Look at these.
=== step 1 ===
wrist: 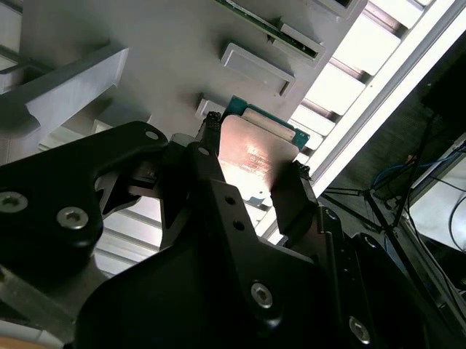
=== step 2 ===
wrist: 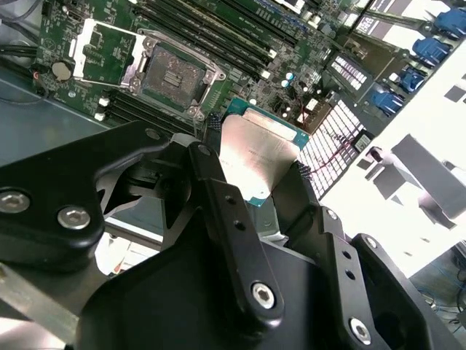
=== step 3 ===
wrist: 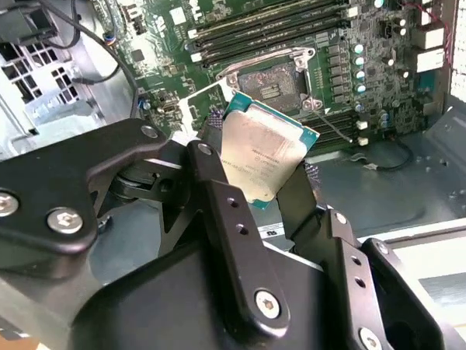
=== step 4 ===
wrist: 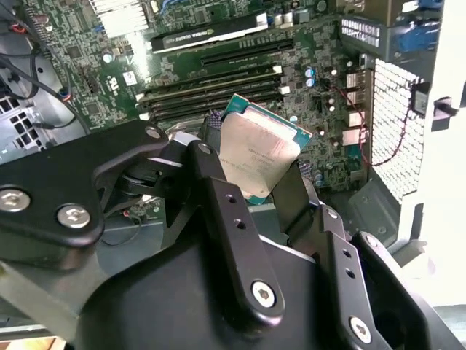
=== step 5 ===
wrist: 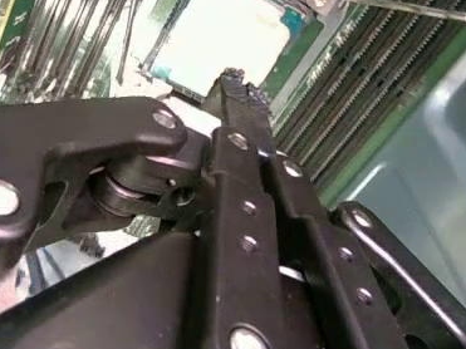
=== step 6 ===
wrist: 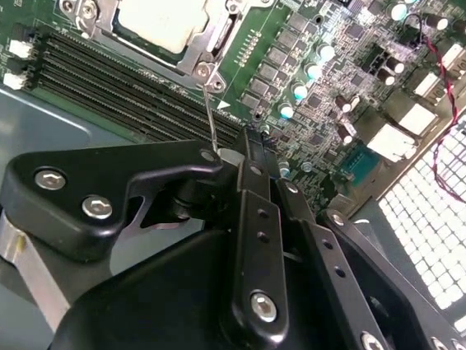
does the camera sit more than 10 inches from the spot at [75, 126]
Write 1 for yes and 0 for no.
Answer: 0
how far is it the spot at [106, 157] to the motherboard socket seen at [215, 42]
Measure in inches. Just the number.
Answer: 4.8
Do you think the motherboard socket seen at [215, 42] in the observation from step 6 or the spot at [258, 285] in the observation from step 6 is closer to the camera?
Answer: spot at [258, 285] in the observation from step 6
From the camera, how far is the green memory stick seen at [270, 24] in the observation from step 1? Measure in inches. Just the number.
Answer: 8.0
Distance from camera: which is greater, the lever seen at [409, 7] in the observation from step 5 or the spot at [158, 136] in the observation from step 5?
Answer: lever seen at [409, 7] in the observation from step 5
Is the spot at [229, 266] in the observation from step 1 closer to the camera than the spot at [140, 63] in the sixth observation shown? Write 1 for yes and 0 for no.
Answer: 1
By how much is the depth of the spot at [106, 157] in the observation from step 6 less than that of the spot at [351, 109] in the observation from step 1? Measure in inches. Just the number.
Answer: 6.5
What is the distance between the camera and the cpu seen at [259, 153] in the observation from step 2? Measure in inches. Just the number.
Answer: 5.8
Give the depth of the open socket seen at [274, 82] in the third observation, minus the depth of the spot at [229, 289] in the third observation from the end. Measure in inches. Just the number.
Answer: 10.2
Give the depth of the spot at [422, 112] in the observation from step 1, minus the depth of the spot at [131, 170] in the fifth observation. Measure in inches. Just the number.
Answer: 40.0
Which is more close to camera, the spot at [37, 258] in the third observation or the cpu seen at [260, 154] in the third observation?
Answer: spot at [37, 258] in the third observation
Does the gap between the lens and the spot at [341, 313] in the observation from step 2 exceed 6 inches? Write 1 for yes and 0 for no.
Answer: 0
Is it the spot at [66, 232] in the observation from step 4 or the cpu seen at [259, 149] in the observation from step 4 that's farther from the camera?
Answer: cpu seen at [259, 149] in the observation from step 4
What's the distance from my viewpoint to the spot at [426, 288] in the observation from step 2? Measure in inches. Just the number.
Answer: 74.4
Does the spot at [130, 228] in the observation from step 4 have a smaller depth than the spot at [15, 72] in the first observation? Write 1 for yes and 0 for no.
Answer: 0
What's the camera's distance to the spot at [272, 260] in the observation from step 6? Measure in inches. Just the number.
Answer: 3.0
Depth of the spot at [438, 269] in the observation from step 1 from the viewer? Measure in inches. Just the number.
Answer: 40.0
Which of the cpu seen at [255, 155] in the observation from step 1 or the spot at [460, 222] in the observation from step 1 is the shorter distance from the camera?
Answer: cpu seen at [255, 155] in the observation from step 1
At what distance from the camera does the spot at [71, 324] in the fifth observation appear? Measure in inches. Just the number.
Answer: 2.4
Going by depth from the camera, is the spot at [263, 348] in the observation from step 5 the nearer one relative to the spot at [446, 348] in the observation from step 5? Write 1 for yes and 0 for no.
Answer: 1
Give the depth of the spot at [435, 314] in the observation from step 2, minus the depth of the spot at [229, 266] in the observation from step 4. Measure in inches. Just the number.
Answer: 0.8
